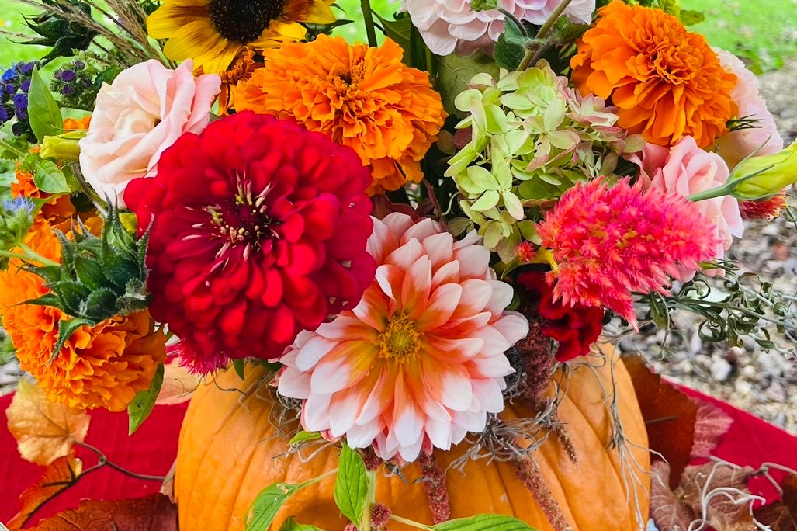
Q1. Does pixel (237, 38) or pixel (336, 248) sit farther from the camera?
A1. pixel (237, 38)

Q2. From where this photo was taken, how far away is the orange marigold at (353, 102)?
A2. 58.8 cm

Q3. From the camera, how far is the red zinnia at (252, 236)?
A3. 54.5 cm

